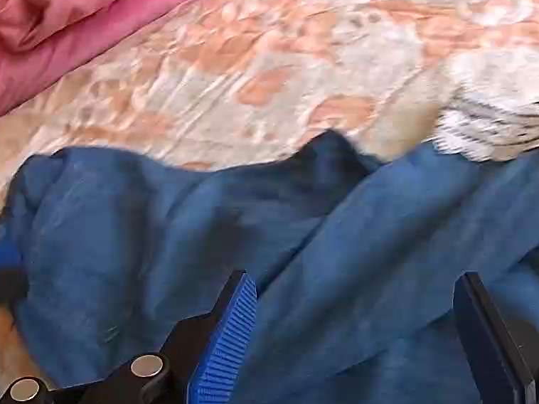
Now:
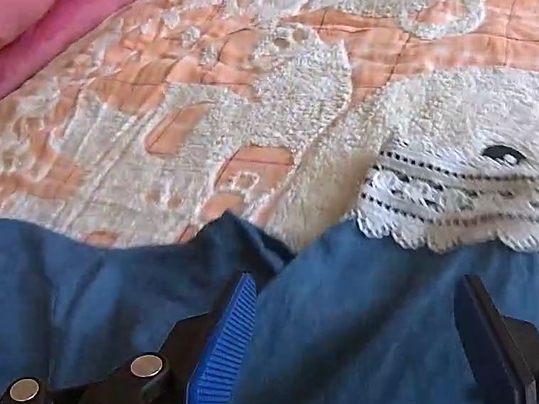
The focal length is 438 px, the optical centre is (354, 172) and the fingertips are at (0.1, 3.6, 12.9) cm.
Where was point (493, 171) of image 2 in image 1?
out of view
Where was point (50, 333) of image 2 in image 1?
[147, 234]
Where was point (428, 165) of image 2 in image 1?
[491, 106]
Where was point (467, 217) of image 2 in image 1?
[523, 139]
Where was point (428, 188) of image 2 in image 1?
[491, 122]
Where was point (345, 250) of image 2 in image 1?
[427, 161]
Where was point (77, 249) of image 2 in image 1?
[174, 172]
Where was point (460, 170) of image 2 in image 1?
[517, 111]
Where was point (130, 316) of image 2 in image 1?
[231, 216]
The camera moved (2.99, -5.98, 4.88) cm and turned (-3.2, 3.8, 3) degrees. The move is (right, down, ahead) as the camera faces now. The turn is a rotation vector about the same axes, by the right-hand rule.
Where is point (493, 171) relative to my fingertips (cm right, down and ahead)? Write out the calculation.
In image 1: out of view, so can't triangulate
Depth by eye: about 22.1 cm
Right of the camera: about 7.3 cm
Down from the camera: about -0.1 cm
From the fingertips = (right, down, depth) - fingertips = (7.3, -0.1, 22.1) - (0.1, 3.6, 12.9) = (7.2, -3.7, 9.2) cm
Between the fingers? no
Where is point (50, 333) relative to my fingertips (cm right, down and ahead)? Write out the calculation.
In image 1: (147, 234)
Lens distortion: too large to triangulate
Depth by eye: about 19.1 cm
Right of the camera: about -17.2 cm
Down from the camera: about 9.1 cm
From the fingertips = (right, down, depth) - fingertips = (-17.2, 9.1, 19.1) - (0.1, 3.6, 12.9) = (-17.3, 5.5, 6.2) cm
Between the fingers? no
